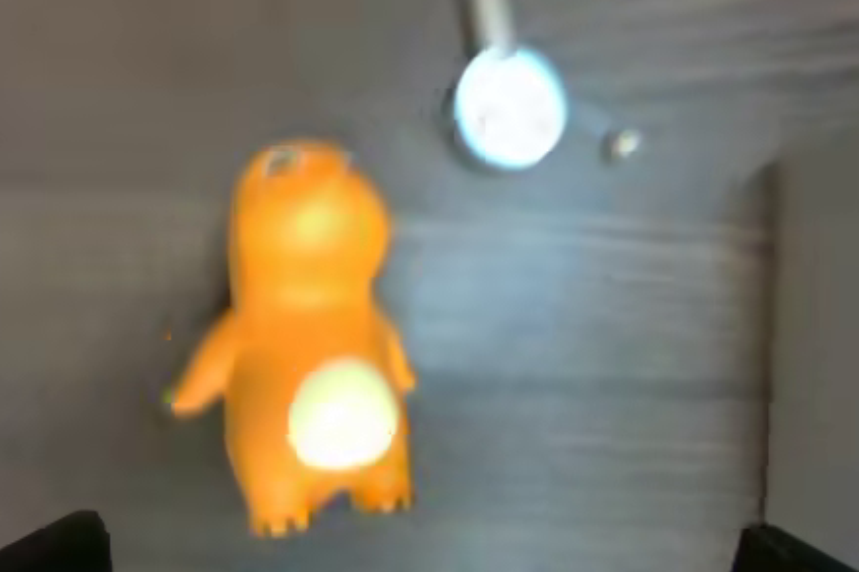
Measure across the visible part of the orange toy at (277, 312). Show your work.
Actual span: about 12.7 cm
Edge pixels: (253, 156), (311, 519)
Span in the image = sqrt((311 - 253)^2 + (519 - 156)^2) = 368 px
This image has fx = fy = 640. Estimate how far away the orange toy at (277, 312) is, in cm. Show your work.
Depth = focal length * actual span / span in the image = 640 * 12.7 / 368 = 22.1 cm
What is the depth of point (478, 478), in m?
0.29
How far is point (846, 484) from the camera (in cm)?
24.3
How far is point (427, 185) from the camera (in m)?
0.28
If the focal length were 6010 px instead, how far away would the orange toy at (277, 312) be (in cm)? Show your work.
Depth = focal length * actual span / span in the image = 6010 * 12.7 / 368 = 207.4 cm
